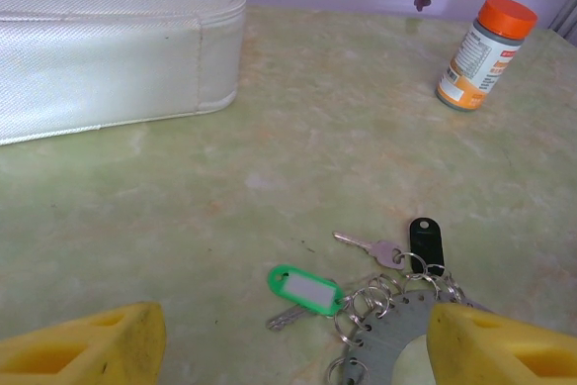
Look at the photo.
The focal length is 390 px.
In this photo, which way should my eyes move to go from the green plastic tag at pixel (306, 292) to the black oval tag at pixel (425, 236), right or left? right
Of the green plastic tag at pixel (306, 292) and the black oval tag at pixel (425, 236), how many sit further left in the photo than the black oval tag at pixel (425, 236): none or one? one
